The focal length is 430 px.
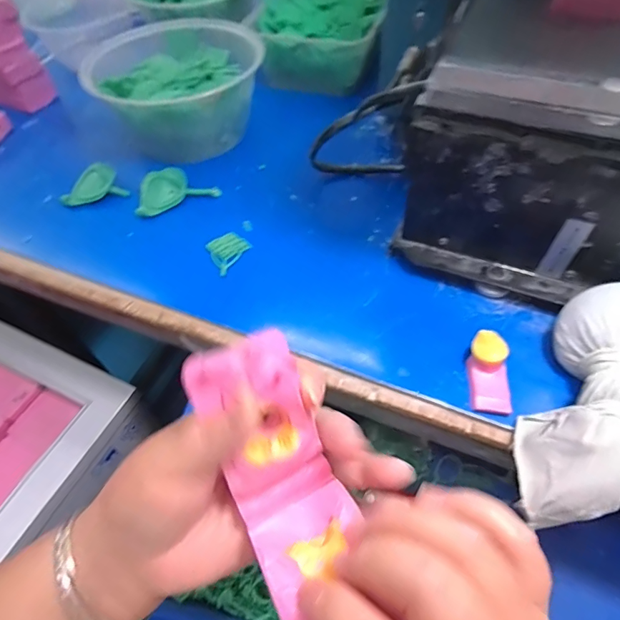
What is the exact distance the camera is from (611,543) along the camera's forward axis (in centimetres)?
33.2

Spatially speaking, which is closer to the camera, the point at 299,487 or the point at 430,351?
the point at 299,487

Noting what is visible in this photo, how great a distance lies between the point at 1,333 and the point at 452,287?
54.6cm

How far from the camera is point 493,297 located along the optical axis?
315 millimetres

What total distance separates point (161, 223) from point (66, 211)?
9.8cm

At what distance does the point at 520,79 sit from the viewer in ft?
0.667

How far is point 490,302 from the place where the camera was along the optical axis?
31.3 cm

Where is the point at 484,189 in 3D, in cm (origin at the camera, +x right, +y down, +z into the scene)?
(10.6, -7.3, 26.6)

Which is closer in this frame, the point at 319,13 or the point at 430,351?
the point at 430,351

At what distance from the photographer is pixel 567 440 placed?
22.7 centimetres

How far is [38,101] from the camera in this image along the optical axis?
19.73 inches

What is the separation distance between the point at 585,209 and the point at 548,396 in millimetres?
113

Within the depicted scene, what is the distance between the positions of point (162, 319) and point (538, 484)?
263 millimetres

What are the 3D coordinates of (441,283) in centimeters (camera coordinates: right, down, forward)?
(9.9, -2.0, 32.6)

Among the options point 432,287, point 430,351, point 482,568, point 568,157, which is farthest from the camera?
point 432,287

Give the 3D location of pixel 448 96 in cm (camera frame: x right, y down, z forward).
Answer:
(6.6, -10.3, 20.9)

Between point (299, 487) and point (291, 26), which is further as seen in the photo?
point (291, 26)

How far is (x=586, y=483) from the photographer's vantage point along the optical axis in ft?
0.709

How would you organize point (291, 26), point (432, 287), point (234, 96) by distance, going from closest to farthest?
point (432, 287) < point (234, 96) < point (291, 26)

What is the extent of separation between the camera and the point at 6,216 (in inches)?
15.89

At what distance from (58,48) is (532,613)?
2.170 feet

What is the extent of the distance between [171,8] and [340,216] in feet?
1.093

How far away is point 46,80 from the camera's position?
504 mm
